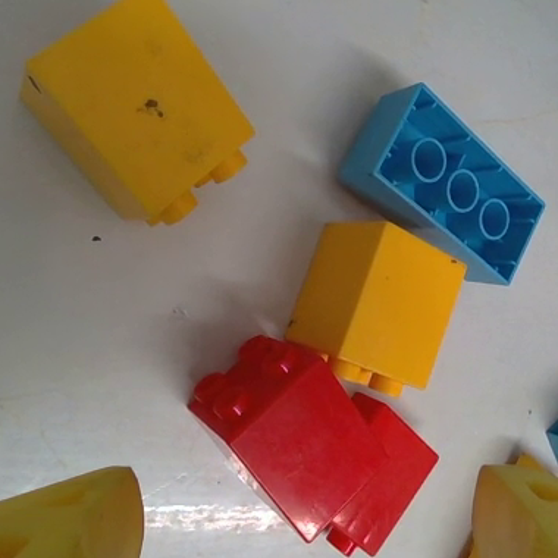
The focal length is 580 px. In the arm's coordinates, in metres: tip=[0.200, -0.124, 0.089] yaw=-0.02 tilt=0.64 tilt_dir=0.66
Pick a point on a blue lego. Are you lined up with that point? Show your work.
Blue lego: pixel (416, 160)
Where the gripper would land if lowered straight down: (168, 395)
Error right in the image ~ 0.074 m
Error up in the image ~ 0.065 m
Image right, in the arm's axes = (cos(yaw), sin(yaw)) = (cos(-0.02), sin(-0.02)) = (1.000, -0.020)
Image up, in the arm's axes = (-sin(yaw), cos(yaw)) = (0.020, 1.000)
Move = error right * image right + error up * image up = 0.074 * (1.000, -0.020) + 0.065 * (0.020, 1.000) = (0.075, 0.064) m
New position = tip + move = (0.200, -0.124) + (0.075, 0.064) = (0.275, -0.060) m
Distance to move = sqrt(0.075**2 + 0.064**2) = 0.099 m
Lined up (within 0.02 m)? 0.099 >= 0.02, so no
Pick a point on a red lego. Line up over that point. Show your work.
Red lego: pixel (278, 407)
Where the gripper would land if lowered straight down: (168, 395)
Error right in the image ~ 0.018 m
Error up in the image ~ 0.001 m
Image right, in the arm's axes = (cos(yaw), sin(yaw)) = (cos(-0.02), sin(-0.02)) = (1.000, -0.020)
Image up, in the arm's axes = (-sin(yaw), cos(yaw)) = (0.020, 1.000)
Move = error right * image right + error up * image up = 0.018 * (1.000, -0.020) + 0.001 * (0.020, 1.000) = (0.018, 0.001) m
New position = tip + move = (0.200, -0.124) + (0.018, 0.001) = (0.218, -0.123) m
Distance to move = sqrt(0.018**2 + 0.001**2) = 0.018 m
Lined up before moving (within 0.02 m)? 0.018 < 0.02, so yes
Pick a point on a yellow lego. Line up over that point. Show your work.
Yellow lego: pixel (125, 90)
Where the gripper would land if lowered straight down: (168, 395)
Error right in the image ~ -0.016 m
Error up in the image ~ 0.073 m
Image right, in the arm's axes = (cos(yaw), sin(yaw)) = (cos(-0.02), sin(-0.02)) = (1.000, -0.020)
Image up, in the arm's axes = (-sin(yaw), cos(yaw)) = (0.020, 1.000)
Move = error right * image right + error up * image up = -0.016 * (1.000, -0.020) + 0.073 * (0.020, 1.000) = (-0.015, 0.073) m
New position = tip + move = (0.200, -0.124) + (-0.015, 0.073) = (0.185, -0.051) m
Distance to move = sqrt((-0.015)**2 + 0.073**2) = 0.075 m
Lined up before moving (within 0.02 m)? 0.075 >= 0.02, so no
